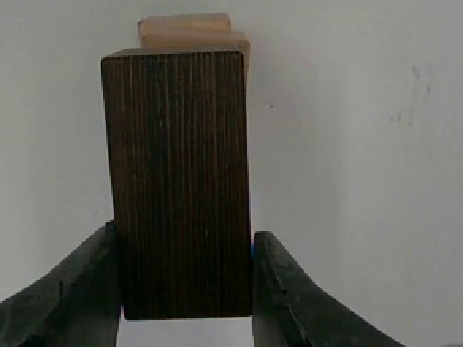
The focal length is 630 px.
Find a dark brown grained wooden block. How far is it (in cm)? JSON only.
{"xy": [178, 184], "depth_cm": 13.4}
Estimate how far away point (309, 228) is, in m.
0.301
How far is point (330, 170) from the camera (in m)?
0.292
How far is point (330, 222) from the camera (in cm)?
30.0
